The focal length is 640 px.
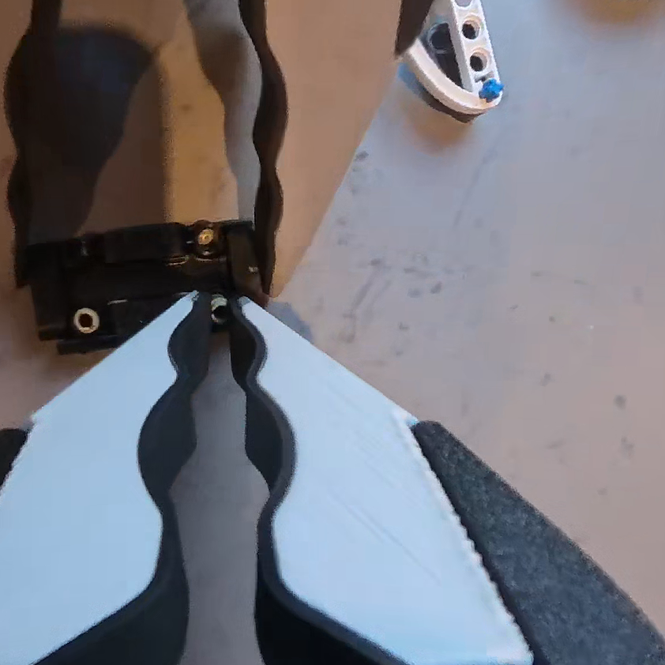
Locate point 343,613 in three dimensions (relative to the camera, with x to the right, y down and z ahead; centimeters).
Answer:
(0.1, 3.1, 6.9)

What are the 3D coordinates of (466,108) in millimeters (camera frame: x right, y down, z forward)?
(32, -55, 173)

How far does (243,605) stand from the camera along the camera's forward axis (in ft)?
0.548

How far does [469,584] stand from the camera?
0.245 ft

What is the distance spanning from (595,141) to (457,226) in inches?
1.83

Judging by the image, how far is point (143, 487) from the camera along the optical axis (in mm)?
81

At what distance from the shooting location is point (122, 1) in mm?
157

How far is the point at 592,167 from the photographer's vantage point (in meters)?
0.196

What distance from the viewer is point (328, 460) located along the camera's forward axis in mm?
90

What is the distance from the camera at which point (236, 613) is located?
0.166 metres

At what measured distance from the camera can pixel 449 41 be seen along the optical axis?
178mm

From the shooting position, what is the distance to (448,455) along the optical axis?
9.5 cm

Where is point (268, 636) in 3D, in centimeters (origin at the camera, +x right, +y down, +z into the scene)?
(-0.8, 3.7, 7.4)
